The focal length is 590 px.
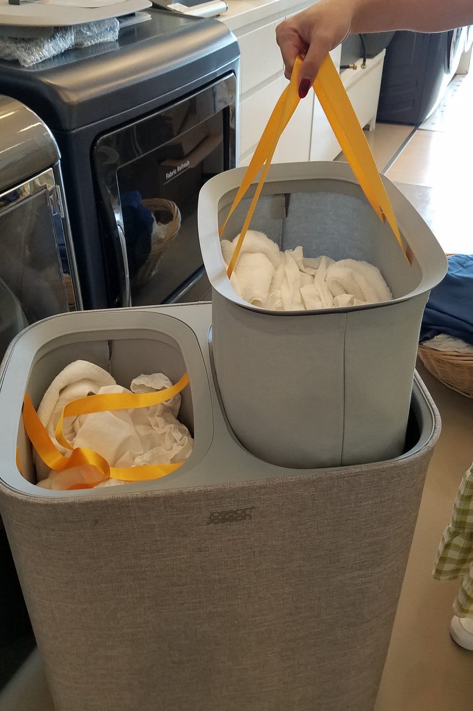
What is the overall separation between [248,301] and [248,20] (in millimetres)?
1104

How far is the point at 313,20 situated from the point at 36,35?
48 centimetres

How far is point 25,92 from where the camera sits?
2.73 ft

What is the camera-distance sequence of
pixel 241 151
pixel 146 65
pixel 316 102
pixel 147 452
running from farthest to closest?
pixel 316 102, pixel 241 151, pixel 146 65, pixel 147 452

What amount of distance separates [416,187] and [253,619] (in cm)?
235

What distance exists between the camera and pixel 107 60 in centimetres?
90

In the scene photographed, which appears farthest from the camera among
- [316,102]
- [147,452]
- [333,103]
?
[316,102]

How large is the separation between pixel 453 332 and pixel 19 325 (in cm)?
99

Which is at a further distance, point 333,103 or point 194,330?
point 194,330

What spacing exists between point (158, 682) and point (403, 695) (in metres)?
0.44

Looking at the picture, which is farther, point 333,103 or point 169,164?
point 169,164

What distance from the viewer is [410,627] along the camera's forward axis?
1.03 metres

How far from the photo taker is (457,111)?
12.1 feet

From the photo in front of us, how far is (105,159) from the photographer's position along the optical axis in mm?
929

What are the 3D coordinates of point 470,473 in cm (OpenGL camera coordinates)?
(35, -17, -87)

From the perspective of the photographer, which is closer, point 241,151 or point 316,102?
point 241,151

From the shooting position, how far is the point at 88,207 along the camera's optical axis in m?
0.94

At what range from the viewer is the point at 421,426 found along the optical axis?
0.65m

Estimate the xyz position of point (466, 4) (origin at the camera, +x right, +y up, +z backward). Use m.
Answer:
(0.26, 0.39, -0.66)

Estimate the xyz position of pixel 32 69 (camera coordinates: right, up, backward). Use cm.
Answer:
(-29, 41, -84)

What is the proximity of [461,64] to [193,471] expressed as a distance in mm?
4975

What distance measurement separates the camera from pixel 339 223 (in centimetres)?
79

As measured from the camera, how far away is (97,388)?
80 cm
